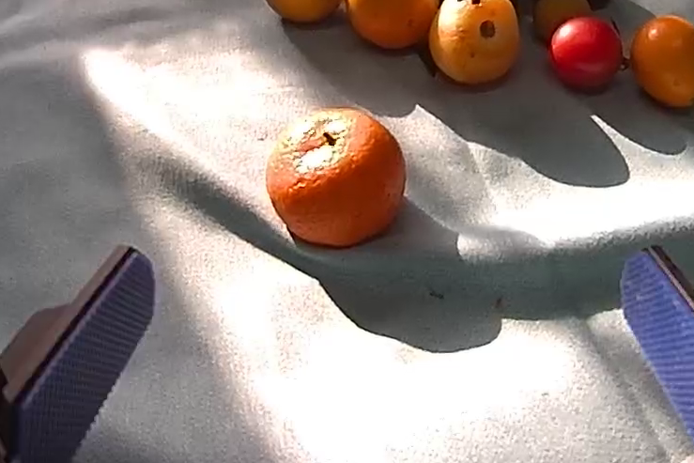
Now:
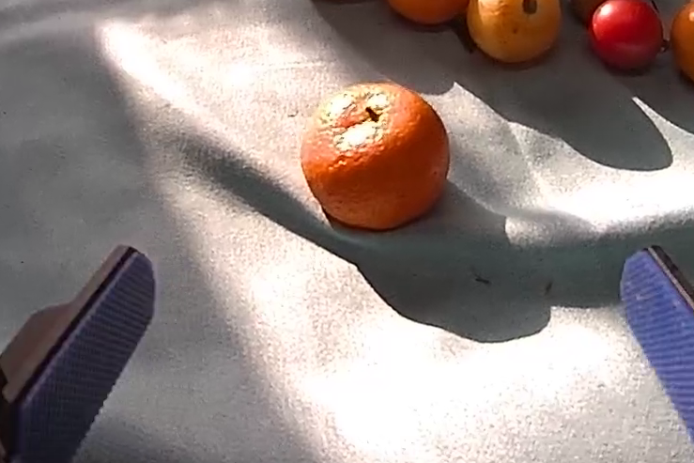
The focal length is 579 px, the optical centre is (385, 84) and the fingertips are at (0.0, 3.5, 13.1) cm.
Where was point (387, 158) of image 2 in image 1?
[342, 180]
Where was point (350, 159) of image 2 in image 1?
[308, 181]
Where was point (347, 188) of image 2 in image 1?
[306, 208]
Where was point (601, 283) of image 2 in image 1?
[550, 296]
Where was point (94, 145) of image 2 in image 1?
[77, 168]
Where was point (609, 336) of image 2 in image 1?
[556, 347]
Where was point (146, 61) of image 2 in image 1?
[127, 88]
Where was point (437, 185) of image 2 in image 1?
[392, 205]
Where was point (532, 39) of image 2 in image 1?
[490, 62]
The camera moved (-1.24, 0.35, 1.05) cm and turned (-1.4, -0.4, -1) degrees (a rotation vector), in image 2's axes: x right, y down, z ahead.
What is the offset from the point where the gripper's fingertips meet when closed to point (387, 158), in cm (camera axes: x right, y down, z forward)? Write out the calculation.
Same point in image 1: (342, 180)
Lens distortion: small
Without the rotation = (342, 180) rotated by (1.4, 0.4, 1) degrees = (345, 165)
Parallax in x = 345 − 387 = -42 px
Pixels from centre = 345 − 385 = -40 px
Depth = (focal length × move right − pixels from centre × move ahead) ÷ parallax = (579 × (-1.24) − (-40) × 1.05) ÷ (-42) = (-717.96 − (-42)) ÷ (-42) = -675.96 ÷ (-42) = 16.1 cm
Right of the camera = (x − centre x) × depth ÷ focal length = (387 − 385) × 16.1 ÷ 579 = 0.1 cm
Down from the camera = (y − centre y) × depth ÷ focal length = (158 − 84) × 16.1 ÷ 579 = 2.1 cm
Offset = (right, down, depth) − fingertips = (0.1, 2.1, 16.1) − (0.0, 3.5, 13.1) = (0.1, -1.4, 3.0) cm
Between the fingers? no
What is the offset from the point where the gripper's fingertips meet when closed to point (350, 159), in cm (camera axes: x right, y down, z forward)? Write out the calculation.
Same point in image 1: (308, 181)
Lens distortion: small
Without the rotation = (308, 181) rotated by (1.4, 0.4, 1) degrees = (311, 165)
Parallax in x = 311 − 350 = -39 px
Pixels from centre = 311 − 385 = -74 px
Depth = (focal length × move right − pixels from centre × move ahead) ÷ parallax = (579 × (-1.24) − (-74) × 1.05) ÷ (-39) = (-717.96 − (-77.7)) ÷ (-39) = -640.26 ÷ (-39) = 16.4 cm
Right of the camera = (x − centre x) × depth ÷ focal length = (350 − 385) × 16.4 ÷ 579 = -1.0 cm
Down from the camera = (y − centre y) × depth ÷ focal length = (159 − 84) × 16.4 ÷ 579 = 2.1 cm
Offset = (right, down, depth) − fingertips = (-1.0, 2.1, 16.4) − (0.0, 3.5, 13.1) = (-1.0, -1.4, 3.3) cm
Between the fingers? no
